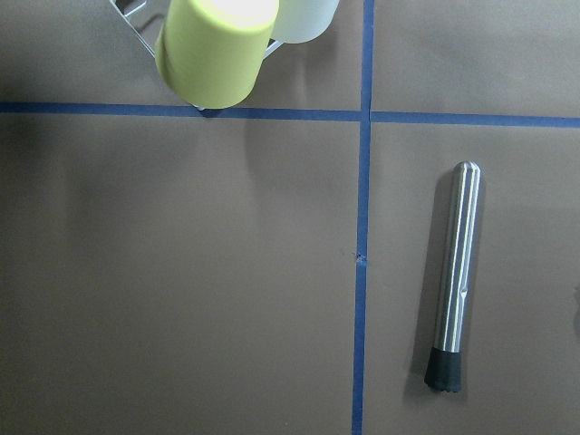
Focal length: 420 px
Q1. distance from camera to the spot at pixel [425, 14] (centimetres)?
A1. Around 39.1 cm.

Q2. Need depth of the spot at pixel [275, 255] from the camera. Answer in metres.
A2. Around 0.393 m.

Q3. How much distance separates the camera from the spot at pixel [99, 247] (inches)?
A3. Around 15.3 in.

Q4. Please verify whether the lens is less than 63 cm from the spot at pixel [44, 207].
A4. Yes.

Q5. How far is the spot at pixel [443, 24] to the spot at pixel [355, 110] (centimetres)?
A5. Around 11.5 cm.

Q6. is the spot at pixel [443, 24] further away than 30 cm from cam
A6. Yes.

